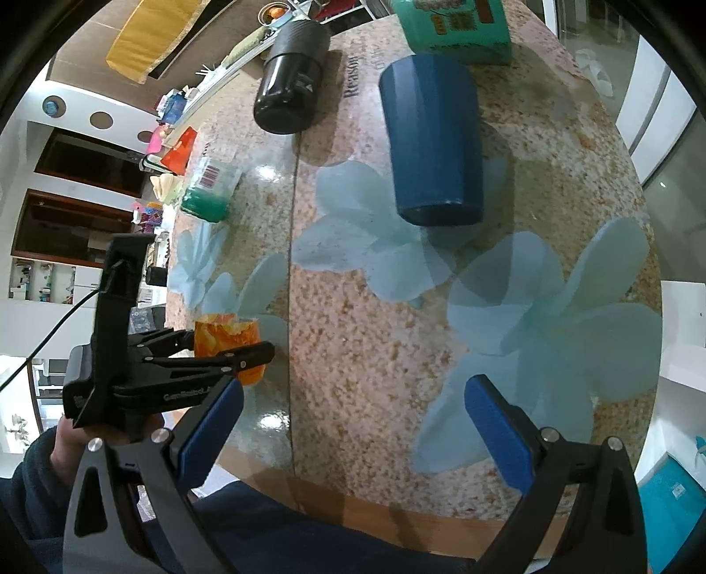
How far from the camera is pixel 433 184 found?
0.461 feet

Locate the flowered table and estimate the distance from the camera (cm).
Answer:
(485, 309), 17.4 cm

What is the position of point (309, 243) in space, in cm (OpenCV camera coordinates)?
(-4.3, -5.5, 25.2)

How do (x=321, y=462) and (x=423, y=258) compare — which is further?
(x=321, y=462)

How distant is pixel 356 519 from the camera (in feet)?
0.682

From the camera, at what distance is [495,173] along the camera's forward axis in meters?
0.172

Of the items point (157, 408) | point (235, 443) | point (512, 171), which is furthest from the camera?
point (235, 443)

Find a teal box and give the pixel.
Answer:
(454,26)

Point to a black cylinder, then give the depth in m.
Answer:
(291, 92), 0.211 m

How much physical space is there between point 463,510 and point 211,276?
1.297ft

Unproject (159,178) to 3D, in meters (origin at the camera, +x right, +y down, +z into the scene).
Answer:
(-0.866, -0.540, 0.875)

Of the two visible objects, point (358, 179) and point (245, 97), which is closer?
point (358, 179)

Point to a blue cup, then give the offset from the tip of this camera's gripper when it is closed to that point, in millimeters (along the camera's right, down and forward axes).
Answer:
[430, 146], offset (43, -128, 8)

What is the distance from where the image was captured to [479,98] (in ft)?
0.573

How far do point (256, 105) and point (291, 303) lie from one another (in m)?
0.222

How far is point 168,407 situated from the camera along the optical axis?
12.6 cm

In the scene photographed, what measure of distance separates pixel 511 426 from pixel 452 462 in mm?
134

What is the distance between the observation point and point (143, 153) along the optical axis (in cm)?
212.1

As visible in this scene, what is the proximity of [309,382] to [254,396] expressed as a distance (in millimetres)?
87

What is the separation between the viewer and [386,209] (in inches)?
8.47

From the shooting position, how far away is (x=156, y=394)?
12.0 centimetres
